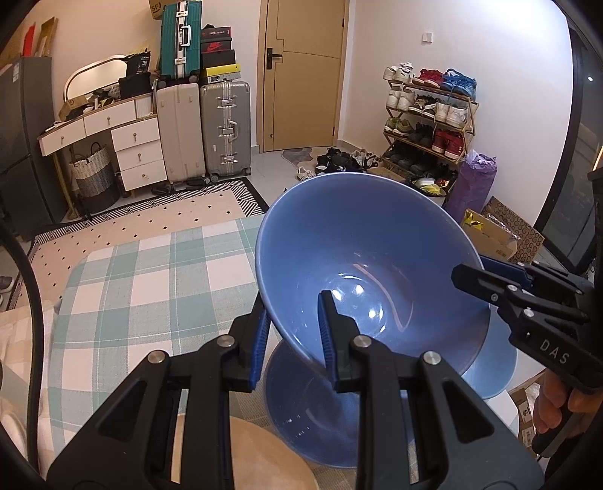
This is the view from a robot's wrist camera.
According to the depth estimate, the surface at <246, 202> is 1.750 metres from the camera.
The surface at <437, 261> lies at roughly 0.193 metres from the camera.
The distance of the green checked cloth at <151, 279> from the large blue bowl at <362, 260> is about 0.461 metres.
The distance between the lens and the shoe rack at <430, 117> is 1.400 metres.
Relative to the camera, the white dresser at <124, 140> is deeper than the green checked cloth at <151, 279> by 0.938 metres.
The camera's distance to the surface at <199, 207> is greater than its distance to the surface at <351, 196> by 1.477 metres.
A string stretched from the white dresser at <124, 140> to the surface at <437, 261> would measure 2.103 metres.
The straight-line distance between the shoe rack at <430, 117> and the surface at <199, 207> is 1.942 metres.
